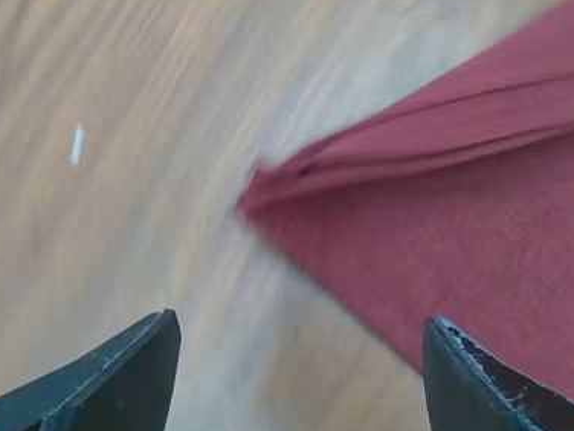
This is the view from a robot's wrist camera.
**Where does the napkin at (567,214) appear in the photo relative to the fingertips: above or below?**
above

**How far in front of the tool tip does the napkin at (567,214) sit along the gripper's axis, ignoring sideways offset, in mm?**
97 millimetres

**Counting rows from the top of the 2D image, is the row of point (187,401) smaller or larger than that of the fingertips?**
larger

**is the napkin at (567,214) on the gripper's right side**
yes

